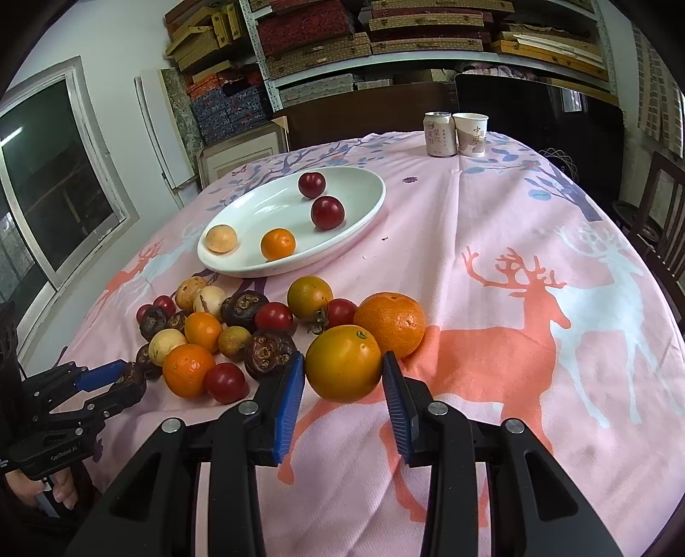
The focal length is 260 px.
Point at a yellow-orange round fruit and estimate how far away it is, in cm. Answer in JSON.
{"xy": [344, 363], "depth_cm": 11.1}
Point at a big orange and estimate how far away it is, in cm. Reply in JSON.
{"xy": [390, 318], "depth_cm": 15.6}
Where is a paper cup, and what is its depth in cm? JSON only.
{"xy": [471, 133], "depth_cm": 39.1}
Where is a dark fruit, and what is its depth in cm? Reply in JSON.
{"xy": [130, 377], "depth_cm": 15.7}
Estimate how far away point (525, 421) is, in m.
0.113
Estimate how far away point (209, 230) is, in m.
0.312
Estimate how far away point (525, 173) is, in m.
0.307
